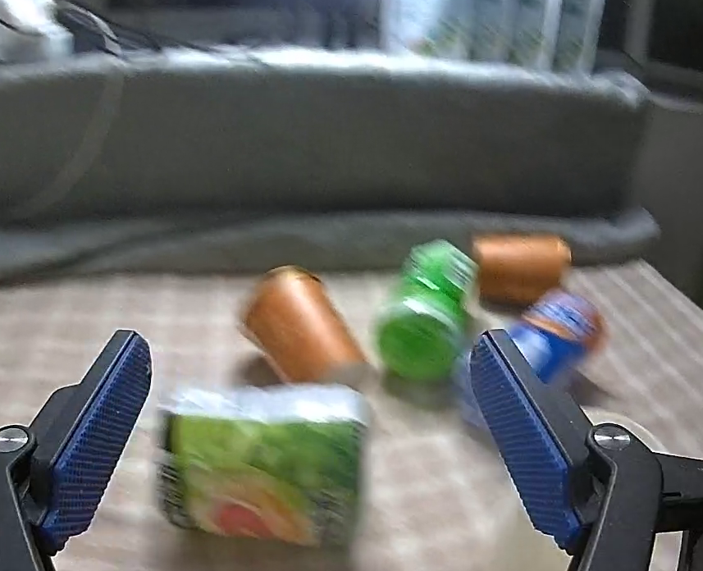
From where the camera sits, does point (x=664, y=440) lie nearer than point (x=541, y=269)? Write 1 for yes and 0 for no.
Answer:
1
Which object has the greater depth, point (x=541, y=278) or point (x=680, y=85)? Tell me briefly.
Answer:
Point (x=680, y=85) is further away.
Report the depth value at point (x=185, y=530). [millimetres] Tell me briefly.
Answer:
249 mm.
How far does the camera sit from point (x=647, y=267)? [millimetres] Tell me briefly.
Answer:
Depth: 545 mm.
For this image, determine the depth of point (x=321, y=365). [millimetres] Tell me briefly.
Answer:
Around 319 mm.
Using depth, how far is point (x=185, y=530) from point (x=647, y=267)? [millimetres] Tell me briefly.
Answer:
It's about 560 mm.
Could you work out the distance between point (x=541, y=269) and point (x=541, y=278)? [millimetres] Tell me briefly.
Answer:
Straight line: 8 mm.
